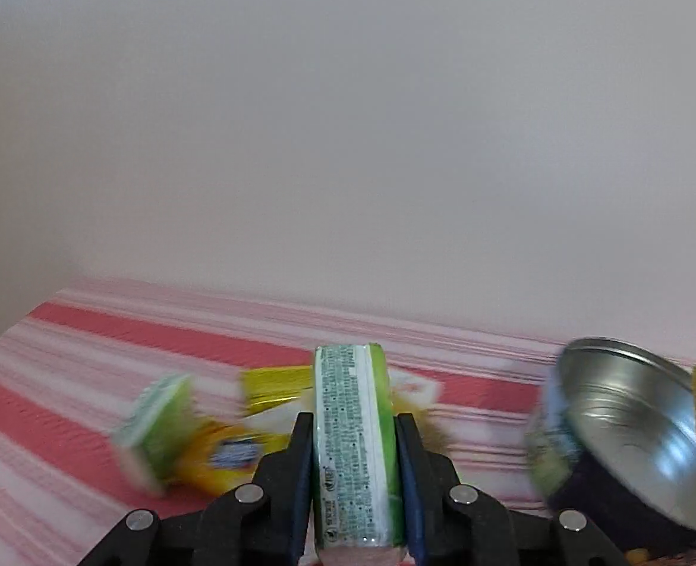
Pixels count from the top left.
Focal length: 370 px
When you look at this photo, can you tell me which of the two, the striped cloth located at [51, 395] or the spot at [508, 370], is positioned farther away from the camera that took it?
the spot at [508, 370]
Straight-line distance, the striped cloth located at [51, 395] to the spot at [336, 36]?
about 44.9cm
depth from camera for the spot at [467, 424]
about 29.0cm
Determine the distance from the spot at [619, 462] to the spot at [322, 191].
about 40.6cm
